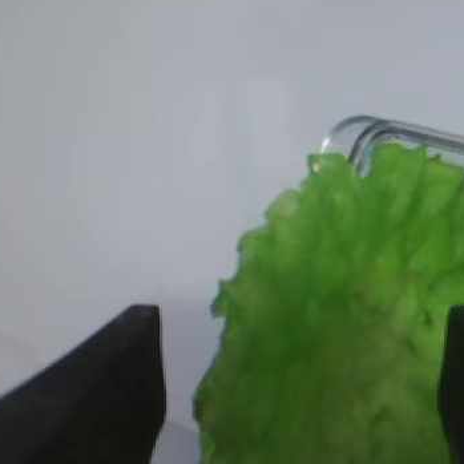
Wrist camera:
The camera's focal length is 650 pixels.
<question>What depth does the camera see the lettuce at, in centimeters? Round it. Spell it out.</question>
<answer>Fifteen centimetres.</answer>
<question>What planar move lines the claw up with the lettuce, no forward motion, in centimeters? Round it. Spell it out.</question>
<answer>One centimetre to the right, four centimetres down.</answer>
